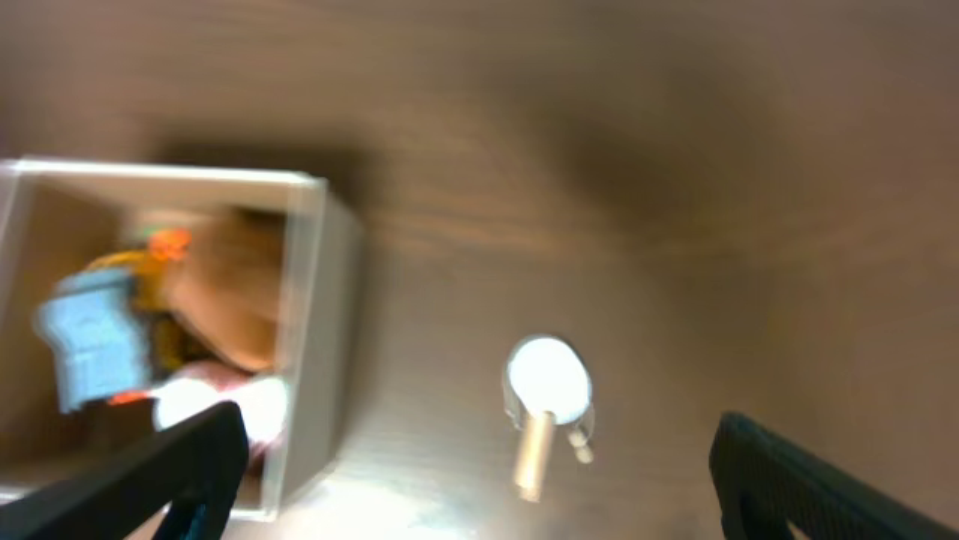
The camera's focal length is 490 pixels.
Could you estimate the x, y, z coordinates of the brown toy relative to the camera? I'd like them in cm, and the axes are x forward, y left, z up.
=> (27.6, 14.5, -1.0)
